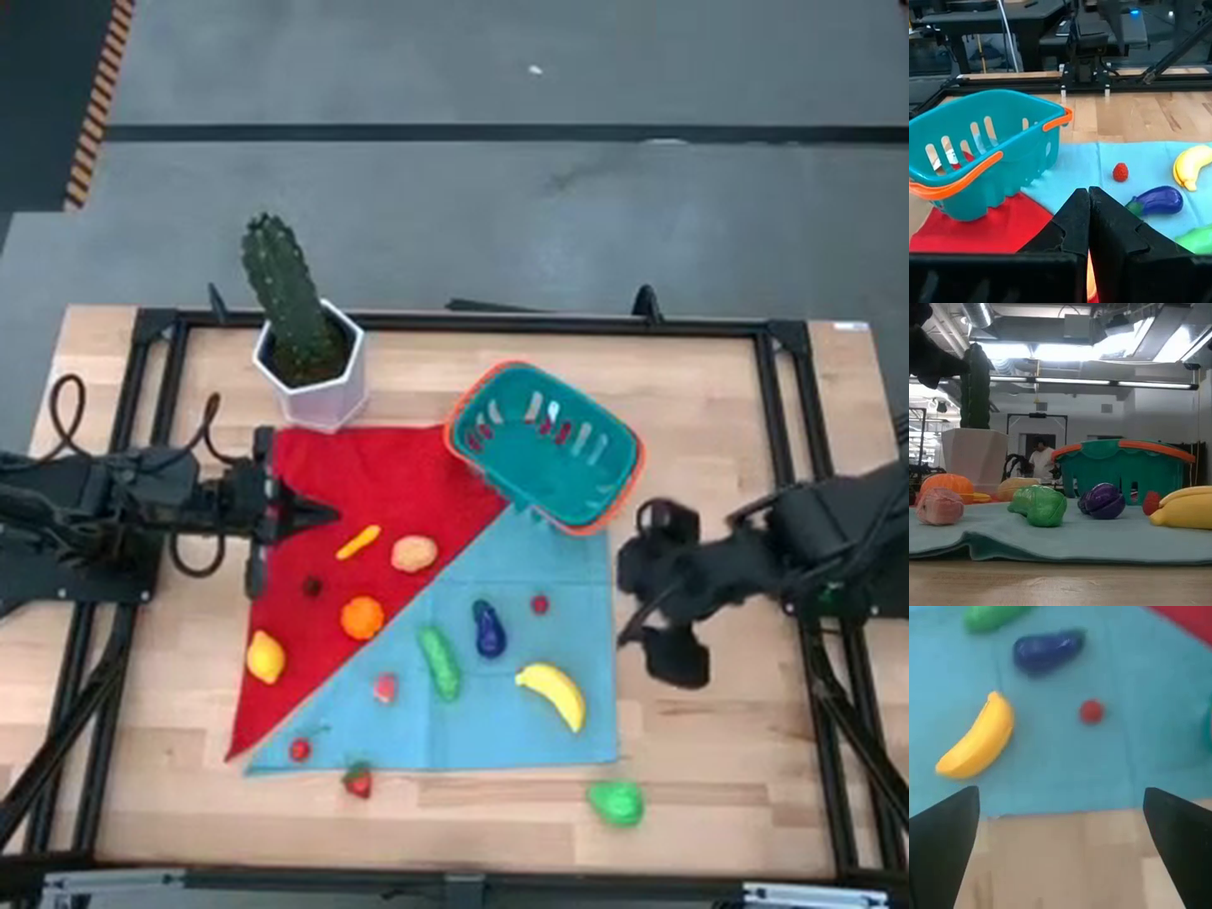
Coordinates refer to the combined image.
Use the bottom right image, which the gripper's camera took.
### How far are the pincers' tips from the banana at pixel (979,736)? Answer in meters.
That's about 0.153 meters.

